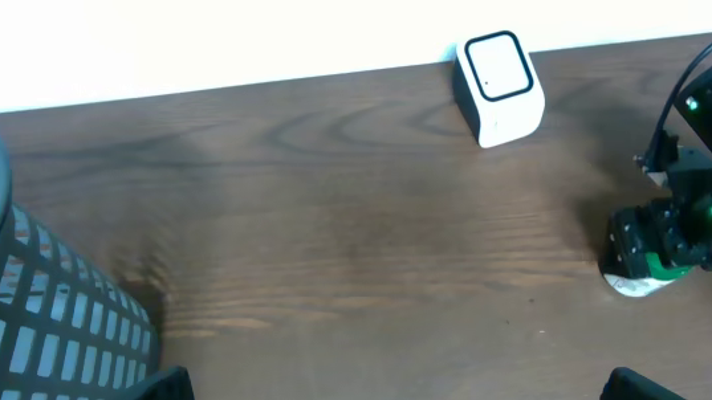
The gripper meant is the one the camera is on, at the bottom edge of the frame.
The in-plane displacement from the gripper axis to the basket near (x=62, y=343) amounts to 223 mm to the left and 118 mm down.
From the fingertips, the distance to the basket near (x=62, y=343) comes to 297 mm.
